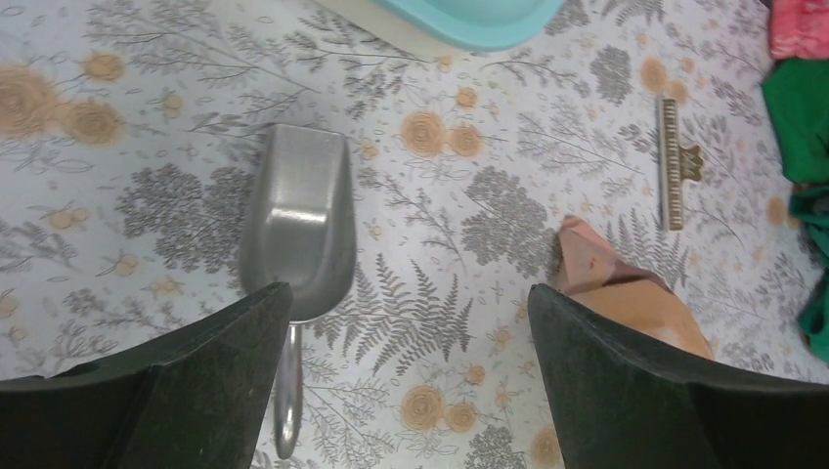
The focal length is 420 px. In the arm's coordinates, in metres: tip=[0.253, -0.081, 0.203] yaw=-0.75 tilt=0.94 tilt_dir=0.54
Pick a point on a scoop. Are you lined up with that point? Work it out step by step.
Scoop: at (297, 249)
Spot straight below the gripper: (326, 265)
Offset right in the image ≈ -0.021 m
Offset up in the image ≈ 0.012 m
Image right, in the arm's axes = (cos(yaw), sin(yaw)) = (cos(-0.75), sin(-0.75)) = (0.732, -0.682)
Image up, in the arm's axes = (-sin(yaw), cos(yaw)) = (0.682, 0.732)
Move = offset right * image right + offset up * image up = -0.021 * (0.732, -0.682) + 0.012 * (0.682, 0.732) = (-0.007, 0.023) m
Target = tip + move = (0.253, -0.081) + (-0.007, 0.023) = (0.246, -0.058) m
Length of the move = sqrt((-0.007)^2 + 0.023^2) = 0.024 m
Lined up (within 0.02 m)? 0.024 >= 0.02, so no
